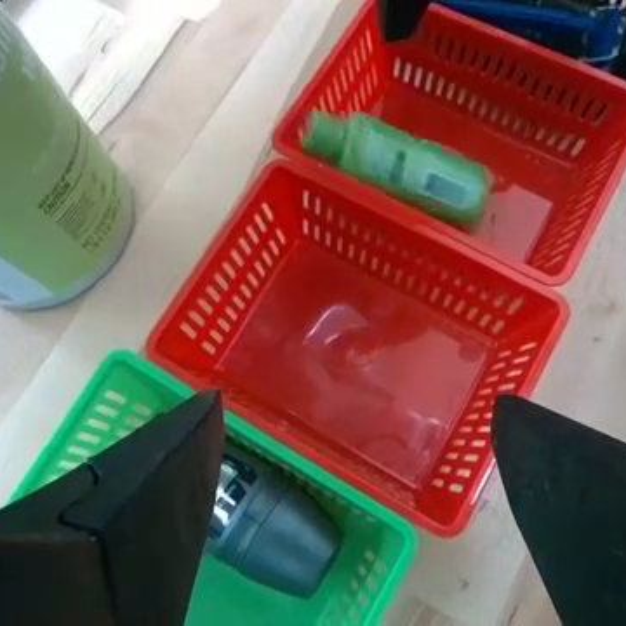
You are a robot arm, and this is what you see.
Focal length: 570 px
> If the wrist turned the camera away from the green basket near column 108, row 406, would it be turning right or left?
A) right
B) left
A) right
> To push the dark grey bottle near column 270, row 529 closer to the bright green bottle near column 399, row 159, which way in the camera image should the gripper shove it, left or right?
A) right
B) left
A) right
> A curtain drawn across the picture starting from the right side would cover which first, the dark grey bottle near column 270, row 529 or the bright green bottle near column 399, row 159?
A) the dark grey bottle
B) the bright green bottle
B) the bright green bottle
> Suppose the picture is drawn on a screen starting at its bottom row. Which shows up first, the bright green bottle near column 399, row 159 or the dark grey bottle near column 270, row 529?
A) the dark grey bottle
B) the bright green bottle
A) the dark grey bottle
